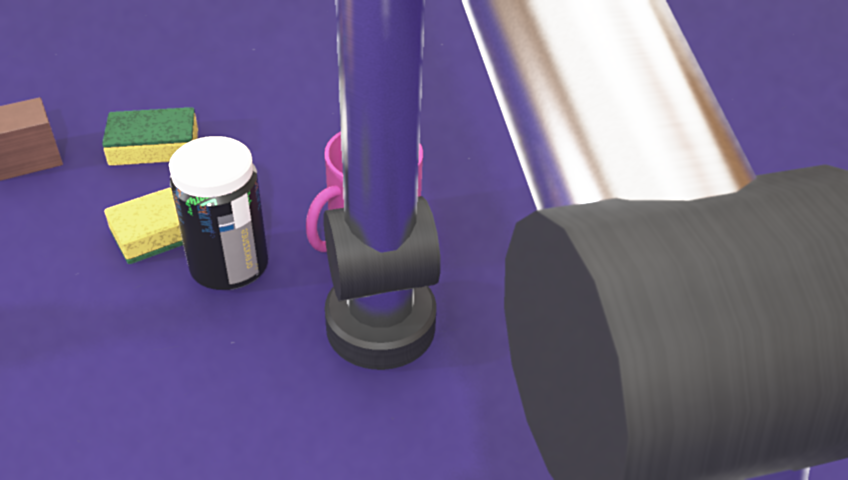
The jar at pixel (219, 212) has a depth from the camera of 71 centimeters.
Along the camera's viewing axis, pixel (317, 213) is 75 centimeters out.
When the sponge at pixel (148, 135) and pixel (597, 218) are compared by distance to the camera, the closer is pixel (597, 218).
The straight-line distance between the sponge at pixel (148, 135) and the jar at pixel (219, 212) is 24 centimeters.
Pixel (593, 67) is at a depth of 22 centimeters.
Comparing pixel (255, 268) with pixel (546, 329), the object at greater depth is pixel (255, 268).
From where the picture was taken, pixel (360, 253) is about 64 centimeters away.
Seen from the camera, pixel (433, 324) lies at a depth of 73 centimeters.
